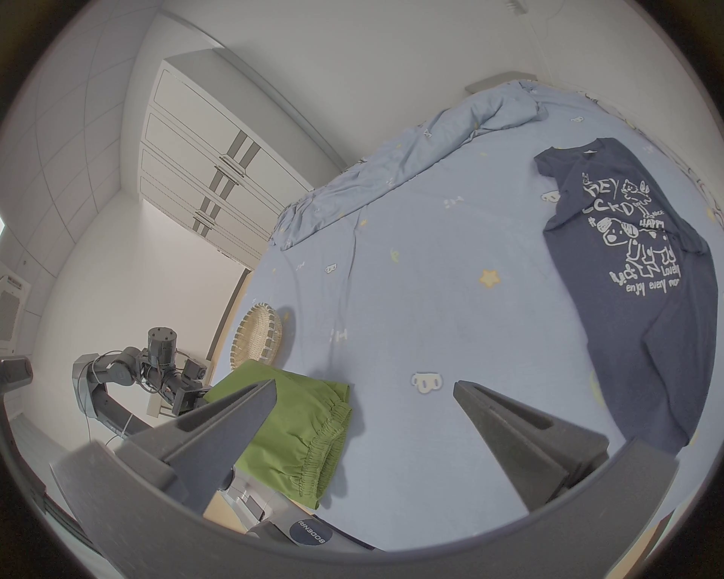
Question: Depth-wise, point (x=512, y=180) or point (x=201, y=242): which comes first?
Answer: point (x=512, y=180)

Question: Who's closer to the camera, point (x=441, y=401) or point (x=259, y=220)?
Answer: point (x=441, y=401)

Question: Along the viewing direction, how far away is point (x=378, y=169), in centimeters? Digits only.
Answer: 67.7

